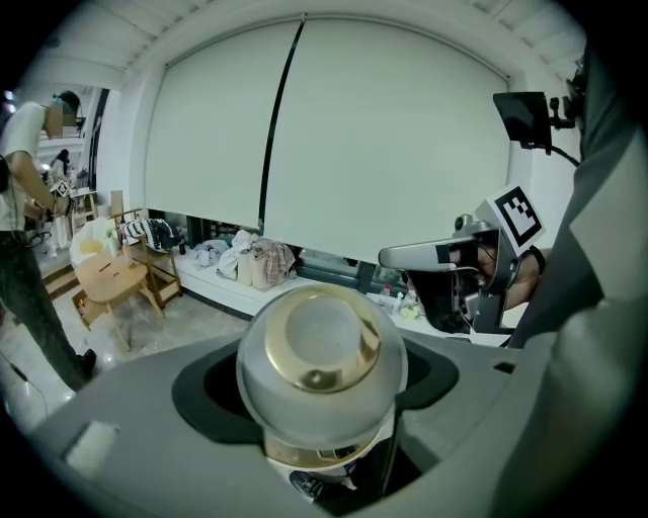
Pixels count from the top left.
> Which one is closer to the lens, the surface at (192, 278) or the small container at (321, 354), in this image? Answer in JSON.
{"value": "small container at (321, 354)"}
> The surface at (402, 263) — depth? (Unit: centimetres) No need to be exact. Answer in JSON.
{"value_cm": 17}
> Estimate the distance from the camera to the surface at (212, 230). (Unit: centimetres) No need to be exact. Answer in JSON.
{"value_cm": 144}
> dist the surface at (412, 267) to the small container at (321, 354)? (Unit: centimetres) No need to be exact. Answer in JSON.
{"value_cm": 14}
